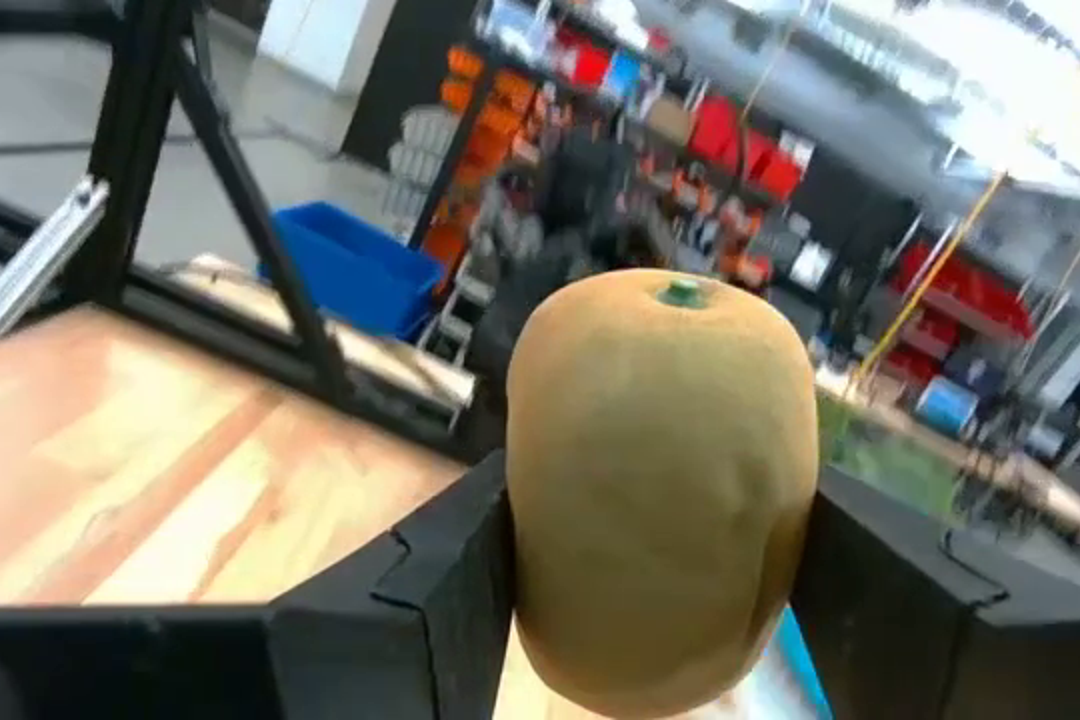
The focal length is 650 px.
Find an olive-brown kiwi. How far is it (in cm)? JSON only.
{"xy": [661, 487], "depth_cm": 7.9}
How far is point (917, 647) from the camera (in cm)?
6.5
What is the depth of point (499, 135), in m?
2.449
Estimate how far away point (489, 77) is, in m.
2.388
